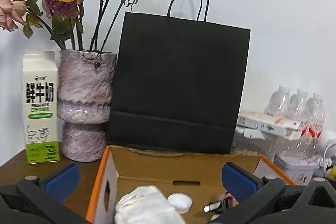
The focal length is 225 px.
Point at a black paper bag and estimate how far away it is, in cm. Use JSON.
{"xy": [179, 89], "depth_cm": 42.6}
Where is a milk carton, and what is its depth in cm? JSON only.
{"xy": [40, 107], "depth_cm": 40.5}
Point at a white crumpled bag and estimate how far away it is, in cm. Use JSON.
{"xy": [149, 206], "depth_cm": 27.6}
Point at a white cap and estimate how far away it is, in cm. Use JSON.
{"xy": [180, 202], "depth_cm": 34.1}
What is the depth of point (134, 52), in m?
0.420
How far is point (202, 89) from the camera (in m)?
0.421
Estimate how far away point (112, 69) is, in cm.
44.9
